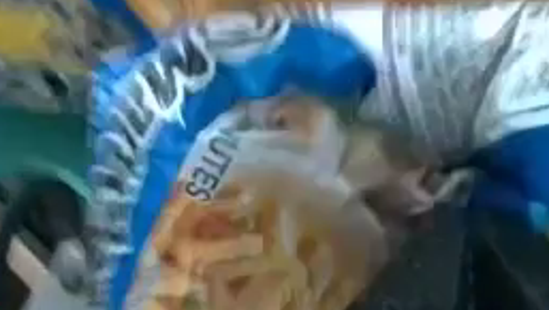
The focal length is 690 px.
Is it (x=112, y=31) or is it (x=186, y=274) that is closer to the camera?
(x=186, y=274)

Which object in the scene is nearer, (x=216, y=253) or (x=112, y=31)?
(x=216, y=253)

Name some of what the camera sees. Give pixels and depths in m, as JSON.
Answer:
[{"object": "blue noodle packet", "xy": [355, 127], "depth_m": 0.097}]

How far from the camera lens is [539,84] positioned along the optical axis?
8.8cm

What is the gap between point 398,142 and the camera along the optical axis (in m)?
0.098

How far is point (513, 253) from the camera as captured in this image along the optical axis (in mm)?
82

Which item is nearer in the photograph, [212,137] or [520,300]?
[520,300]

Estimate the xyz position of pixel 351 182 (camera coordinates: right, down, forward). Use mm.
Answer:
(11, 4, 96)

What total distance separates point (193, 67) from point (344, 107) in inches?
0.85

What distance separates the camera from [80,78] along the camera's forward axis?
0.144 meters

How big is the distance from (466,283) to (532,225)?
0.069 ft

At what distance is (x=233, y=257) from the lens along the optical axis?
99mm

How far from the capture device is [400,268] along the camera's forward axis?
80 millimetres

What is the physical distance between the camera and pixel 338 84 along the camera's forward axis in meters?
0.096

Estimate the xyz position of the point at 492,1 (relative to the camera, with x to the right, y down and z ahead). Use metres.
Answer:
(0.031, -0.022, 0.094)

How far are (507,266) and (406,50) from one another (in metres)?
0.033

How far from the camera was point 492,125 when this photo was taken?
9.2 cm
